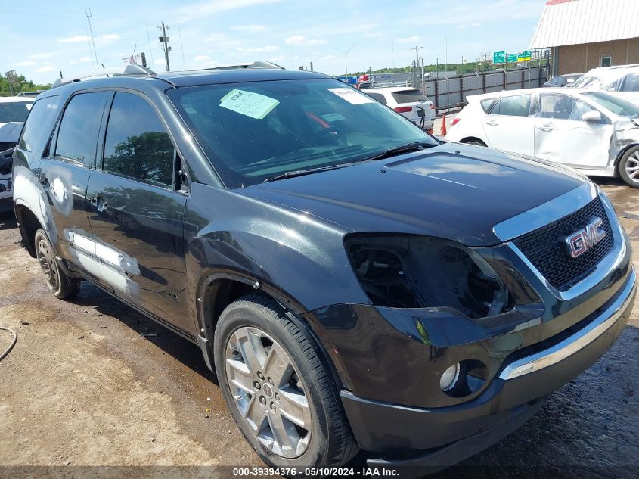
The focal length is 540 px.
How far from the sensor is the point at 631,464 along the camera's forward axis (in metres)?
2.50

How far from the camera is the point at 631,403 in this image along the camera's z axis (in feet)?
9.67

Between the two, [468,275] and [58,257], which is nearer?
[468,275]

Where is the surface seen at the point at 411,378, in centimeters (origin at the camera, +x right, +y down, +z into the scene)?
(33, 50, 195)

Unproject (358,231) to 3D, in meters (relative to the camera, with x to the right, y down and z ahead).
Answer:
(0.15, -0.03, 2.10)

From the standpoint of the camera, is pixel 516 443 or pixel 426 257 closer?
pixel 426 257

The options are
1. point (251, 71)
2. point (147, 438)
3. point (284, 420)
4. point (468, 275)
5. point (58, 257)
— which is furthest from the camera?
point (58, 257)

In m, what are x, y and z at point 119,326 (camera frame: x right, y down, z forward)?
(-1.67, 0.73, 4.56)

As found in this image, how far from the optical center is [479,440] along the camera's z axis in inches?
80.4

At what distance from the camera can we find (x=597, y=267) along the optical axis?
2363 millimetres

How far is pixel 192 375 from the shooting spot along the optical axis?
11.9ft

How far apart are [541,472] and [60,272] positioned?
13.9 feet

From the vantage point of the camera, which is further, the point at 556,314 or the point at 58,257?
the point at 58,257

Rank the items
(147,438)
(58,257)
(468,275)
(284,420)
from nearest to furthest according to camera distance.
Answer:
(468,275) < (284,420) < (147,438) < (58,257)

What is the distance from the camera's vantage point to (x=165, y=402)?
3346 mm

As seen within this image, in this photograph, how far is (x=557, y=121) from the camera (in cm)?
863

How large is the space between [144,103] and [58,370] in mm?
2030

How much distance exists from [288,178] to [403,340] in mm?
1115

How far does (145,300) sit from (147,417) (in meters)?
0.69

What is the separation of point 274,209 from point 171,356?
207 cm

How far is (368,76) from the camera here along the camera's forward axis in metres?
39.6

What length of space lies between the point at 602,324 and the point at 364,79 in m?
35.7

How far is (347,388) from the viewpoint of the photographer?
6.86 ft
